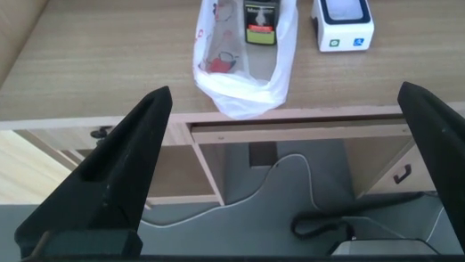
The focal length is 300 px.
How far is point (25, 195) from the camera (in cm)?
103.5
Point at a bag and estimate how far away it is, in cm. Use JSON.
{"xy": [225, 78], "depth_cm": 42.0}
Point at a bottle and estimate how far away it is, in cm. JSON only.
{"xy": [261, 3], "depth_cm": 49.2}
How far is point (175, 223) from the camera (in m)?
1.078
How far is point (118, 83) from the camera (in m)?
0.526
